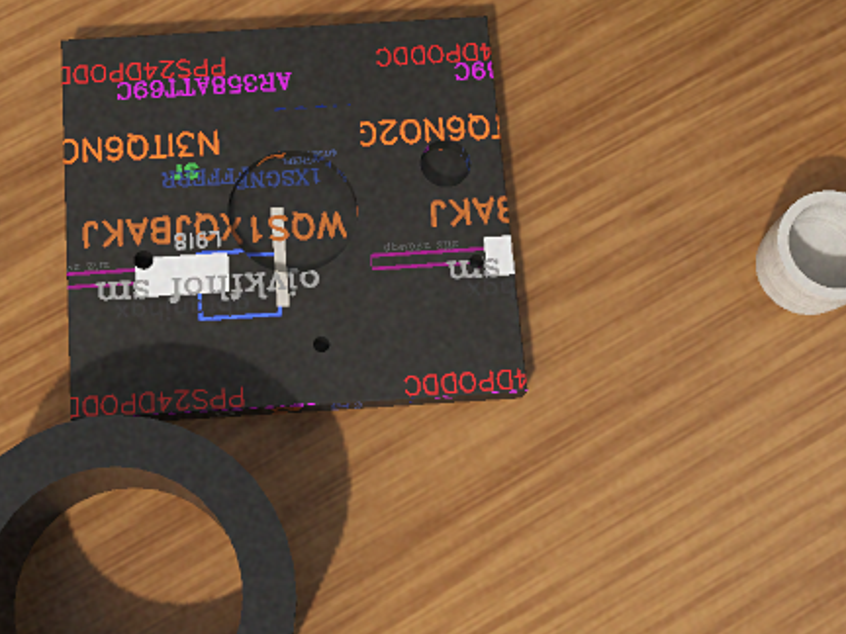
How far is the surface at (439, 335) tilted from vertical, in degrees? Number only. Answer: 90
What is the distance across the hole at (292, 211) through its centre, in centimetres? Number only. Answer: 4
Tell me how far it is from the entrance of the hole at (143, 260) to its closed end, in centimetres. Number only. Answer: 1
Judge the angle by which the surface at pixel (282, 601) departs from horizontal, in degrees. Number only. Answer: 0
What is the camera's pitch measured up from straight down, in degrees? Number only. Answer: 16
